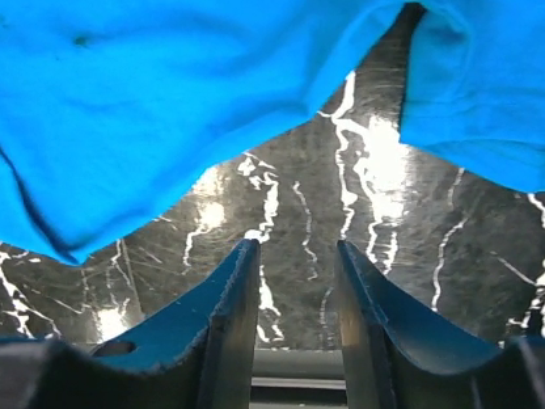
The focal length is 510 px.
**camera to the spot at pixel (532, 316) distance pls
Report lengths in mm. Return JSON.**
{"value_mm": 271}

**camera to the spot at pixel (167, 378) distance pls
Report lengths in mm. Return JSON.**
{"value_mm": 54}

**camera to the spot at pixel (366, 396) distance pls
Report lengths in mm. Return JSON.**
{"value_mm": 88}

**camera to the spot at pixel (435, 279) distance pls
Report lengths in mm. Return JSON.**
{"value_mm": 271}

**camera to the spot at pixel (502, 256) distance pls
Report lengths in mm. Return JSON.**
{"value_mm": 258}

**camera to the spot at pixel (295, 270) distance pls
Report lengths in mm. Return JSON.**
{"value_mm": 284}

